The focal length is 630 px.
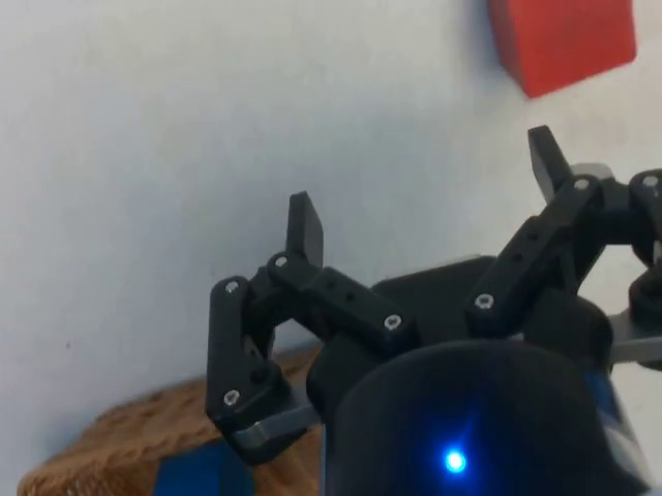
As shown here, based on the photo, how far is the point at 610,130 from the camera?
33.6 cm

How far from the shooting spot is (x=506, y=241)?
37.3 cm

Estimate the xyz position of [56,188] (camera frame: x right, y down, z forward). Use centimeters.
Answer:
(-15.0, -3.8, 34.4)

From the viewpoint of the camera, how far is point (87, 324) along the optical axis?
0.397 metres

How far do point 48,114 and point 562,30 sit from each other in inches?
9.67

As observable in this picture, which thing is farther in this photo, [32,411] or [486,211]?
[32,411]

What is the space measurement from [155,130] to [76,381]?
19.4cm

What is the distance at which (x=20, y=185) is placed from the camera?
34.2cm

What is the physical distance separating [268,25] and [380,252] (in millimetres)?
143

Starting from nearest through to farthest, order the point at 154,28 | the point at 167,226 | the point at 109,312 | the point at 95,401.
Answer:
the point at 154,28 → the point at 167,226 → the point at 109,312 → the point at 95,401

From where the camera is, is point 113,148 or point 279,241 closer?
point 113,148

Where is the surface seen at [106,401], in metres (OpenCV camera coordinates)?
(-0.156, 0.098, 0.434)

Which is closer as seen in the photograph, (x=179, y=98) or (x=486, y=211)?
(x=179, y=98)

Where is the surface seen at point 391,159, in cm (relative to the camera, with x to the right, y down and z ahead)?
(3.2, -5.4, 34.1)

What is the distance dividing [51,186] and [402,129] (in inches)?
7.54

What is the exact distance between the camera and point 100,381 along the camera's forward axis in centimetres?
42.4

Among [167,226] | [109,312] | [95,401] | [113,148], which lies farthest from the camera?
[95,401]

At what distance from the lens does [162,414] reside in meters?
0.404

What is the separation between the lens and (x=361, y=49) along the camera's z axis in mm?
307

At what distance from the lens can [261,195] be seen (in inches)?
13.77

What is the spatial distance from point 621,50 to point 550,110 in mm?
67

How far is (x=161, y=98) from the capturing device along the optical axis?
1.043 ft

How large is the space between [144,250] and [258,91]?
0.119 meters
